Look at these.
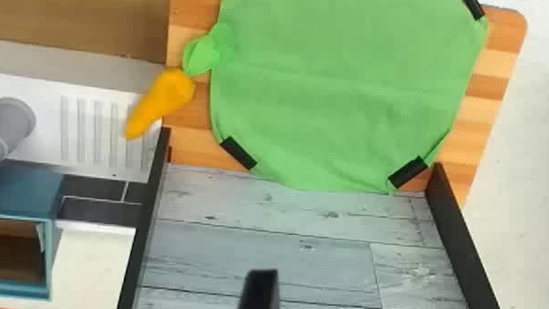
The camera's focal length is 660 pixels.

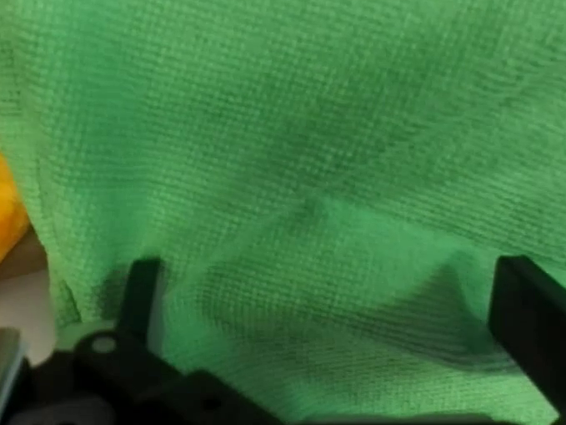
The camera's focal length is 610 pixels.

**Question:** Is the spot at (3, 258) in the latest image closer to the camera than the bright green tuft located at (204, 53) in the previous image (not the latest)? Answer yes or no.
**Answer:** Yes

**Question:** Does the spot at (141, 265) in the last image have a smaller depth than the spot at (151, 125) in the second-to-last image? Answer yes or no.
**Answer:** Yes

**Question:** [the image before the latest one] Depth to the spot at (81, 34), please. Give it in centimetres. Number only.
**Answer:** 86.4

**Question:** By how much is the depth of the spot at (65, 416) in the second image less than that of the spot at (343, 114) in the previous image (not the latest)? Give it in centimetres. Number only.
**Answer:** 68.4

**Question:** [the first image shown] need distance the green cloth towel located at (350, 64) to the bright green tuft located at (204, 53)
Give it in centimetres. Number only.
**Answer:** 16.3

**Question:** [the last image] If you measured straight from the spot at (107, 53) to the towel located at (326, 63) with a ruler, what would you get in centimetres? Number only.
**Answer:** 5.1

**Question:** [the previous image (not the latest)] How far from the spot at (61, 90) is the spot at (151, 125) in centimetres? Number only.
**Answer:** 10.4

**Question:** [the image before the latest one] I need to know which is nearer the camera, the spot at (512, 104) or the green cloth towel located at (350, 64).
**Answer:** green cloth towel located at (350, 64)

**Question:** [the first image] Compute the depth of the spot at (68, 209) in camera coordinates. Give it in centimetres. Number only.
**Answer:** 80.5

